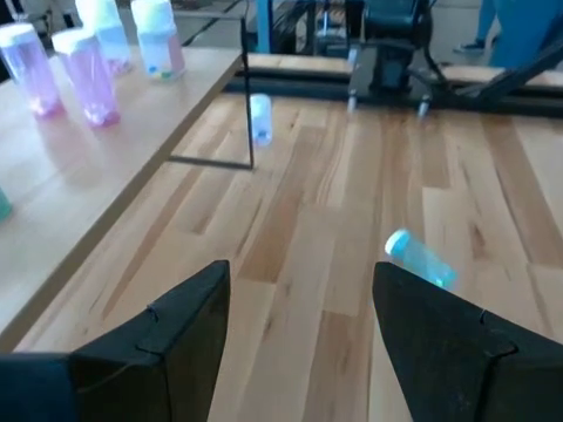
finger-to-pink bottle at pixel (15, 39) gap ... 10.8 inches
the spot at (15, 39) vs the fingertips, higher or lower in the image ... higher
